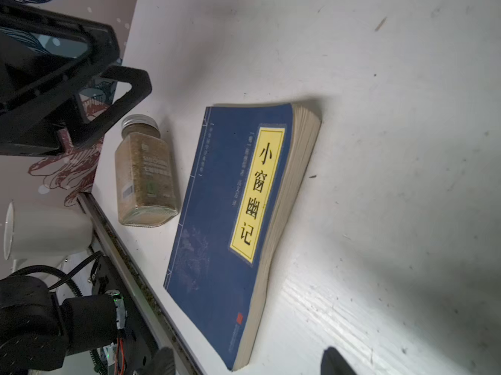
Answer with one object name: which is farther from the gripper's fingertips, the white cup or the book?
the white cup

Compared with the book, which side is the jar on in the image, left or right?
left

The direction from the jar to the white cup in the image: down or up?
down

If the camera-carrying gripper advances 11in, do the fingertips stop short of the point even with the jar?
nope

